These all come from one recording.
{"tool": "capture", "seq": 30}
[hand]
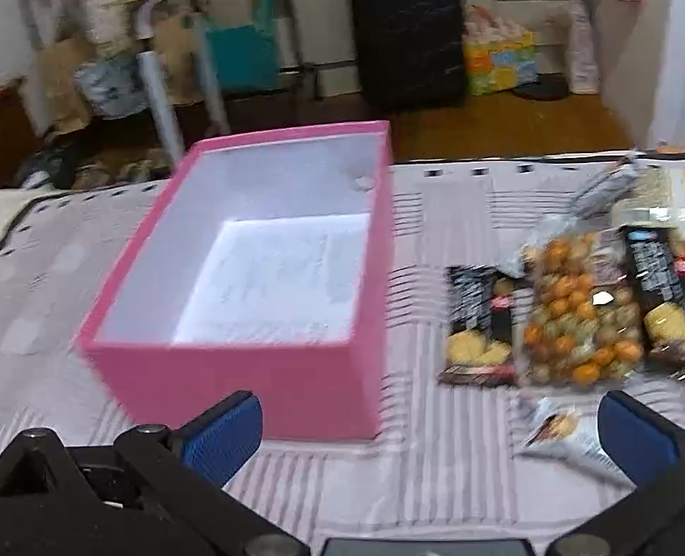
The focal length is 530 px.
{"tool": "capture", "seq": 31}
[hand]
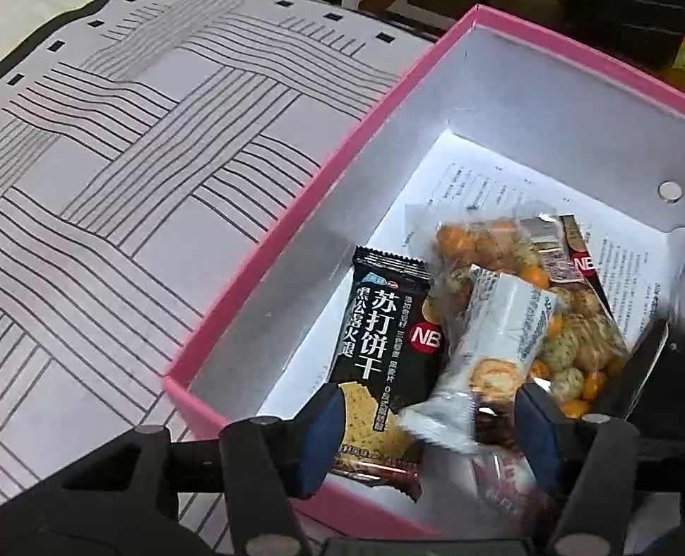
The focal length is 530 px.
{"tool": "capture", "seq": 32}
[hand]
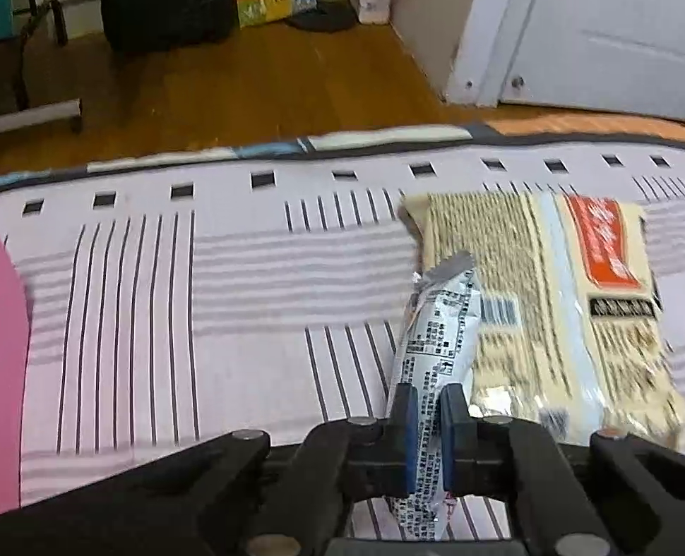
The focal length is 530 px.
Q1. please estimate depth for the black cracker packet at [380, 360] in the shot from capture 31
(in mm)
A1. 260

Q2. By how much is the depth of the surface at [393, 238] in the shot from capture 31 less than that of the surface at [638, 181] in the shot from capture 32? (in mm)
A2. 52

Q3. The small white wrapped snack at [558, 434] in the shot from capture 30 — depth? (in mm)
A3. 315

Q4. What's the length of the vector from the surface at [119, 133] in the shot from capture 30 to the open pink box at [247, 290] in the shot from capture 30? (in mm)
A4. 1530

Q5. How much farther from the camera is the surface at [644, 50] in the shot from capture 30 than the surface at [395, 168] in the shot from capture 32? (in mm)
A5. 866

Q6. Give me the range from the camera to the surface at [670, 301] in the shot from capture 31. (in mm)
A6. 302

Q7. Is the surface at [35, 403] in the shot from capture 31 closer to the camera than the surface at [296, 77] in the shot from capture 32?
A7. Yes

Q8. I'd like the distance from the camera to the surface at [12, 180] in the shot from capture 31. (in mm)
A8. 325

